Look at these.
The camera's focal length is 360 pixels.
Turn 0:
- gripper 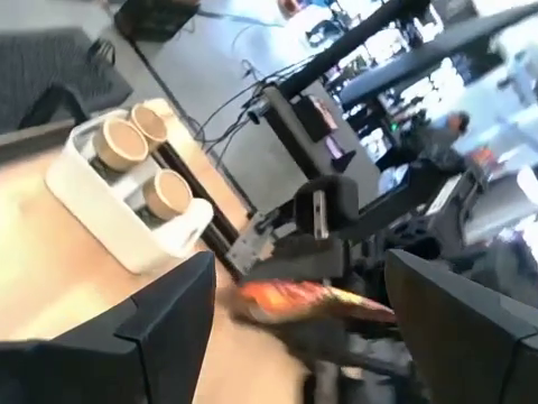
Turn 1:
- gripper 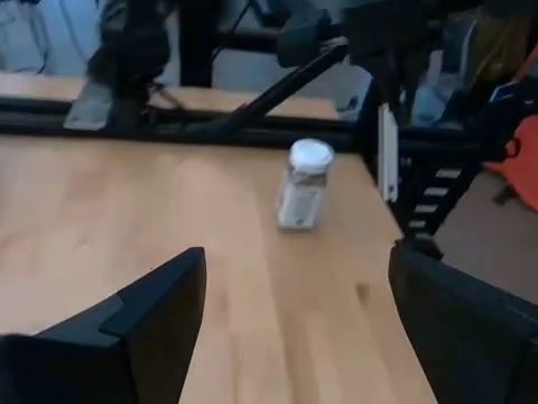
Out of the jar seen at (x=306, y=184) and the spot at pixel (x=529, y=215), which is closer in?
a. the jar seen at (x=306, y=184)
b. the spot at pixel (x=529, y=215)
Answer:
a
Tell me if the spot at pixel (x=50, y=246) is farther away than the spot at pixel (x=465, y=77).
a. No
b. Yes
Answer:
a
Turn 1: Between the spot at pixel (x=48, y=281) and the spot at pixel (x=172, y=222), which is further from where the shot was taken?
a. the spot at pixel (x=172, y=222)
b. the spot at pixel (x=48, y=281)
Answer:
a
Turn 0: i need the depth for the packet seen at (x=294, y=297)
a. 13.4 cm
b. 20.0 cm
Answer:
b
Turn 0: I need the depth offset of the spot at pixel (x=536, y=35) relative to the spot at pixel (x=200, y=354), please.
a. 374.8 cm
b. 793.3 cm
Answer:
a
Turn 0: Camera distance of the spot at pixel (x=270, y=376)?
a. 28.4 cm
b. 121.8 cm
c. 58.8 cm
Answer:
c
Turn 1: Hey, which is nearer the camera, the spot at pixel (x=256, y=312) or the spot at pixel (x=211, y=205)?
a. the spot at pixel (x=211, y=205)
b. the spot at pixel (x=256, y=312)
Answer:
b
